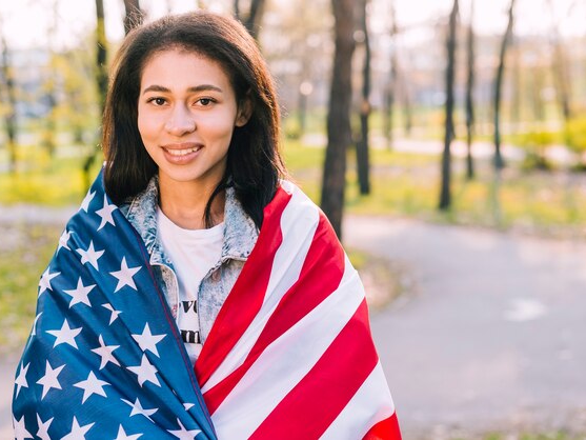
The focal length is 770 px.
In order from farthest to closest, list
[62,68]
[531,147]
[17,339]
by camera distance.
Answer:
[531,147] > [62,68] > [17,339]

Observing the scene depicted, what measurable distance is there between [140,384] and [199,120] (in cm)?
76

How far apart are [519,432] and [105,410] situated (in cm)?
427

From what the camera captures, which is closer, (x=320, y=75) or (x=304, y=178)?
(x=304, y=178)

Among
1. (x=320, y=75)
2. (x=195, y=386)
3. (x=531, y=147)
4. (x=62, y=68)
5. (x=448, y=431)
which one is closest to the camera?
(x=195, y=386)

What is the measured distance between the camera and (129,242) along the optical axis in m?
2.28

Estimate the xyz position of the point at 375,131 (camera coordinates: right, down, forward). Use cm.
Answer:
(599, -649, 5613)

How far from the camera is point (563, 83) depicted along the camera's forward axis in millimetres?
30752

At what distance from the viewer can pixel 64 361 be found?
6.90ft

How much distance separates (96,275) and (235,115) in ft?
2.05

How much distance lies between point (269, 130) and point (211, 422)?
0.92 meters

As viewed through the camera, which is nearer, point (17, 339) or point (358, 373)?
point (358, 373)

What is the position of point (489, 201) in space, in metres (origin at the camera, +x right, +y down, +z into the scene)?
(4.66, -0.44, 18.26)

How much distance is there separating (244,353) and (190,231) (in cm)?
42

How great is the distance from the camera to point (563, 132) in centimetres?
2662

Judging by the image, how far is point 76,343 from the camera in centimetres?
214

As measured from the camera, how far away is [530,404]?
616 cm

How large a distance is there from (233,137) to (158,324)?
65cm

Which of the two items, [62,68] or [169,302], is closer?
[169,302]

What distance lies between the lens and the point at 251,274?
2.19 m

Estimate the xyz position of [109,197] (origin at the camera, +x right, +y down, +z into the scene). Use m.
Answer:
(-0.58, -0.07, 2.43)

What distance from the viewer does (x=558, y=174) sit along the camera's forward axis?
23505 millimetres

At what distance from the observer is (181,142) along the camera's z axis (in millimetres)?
2214
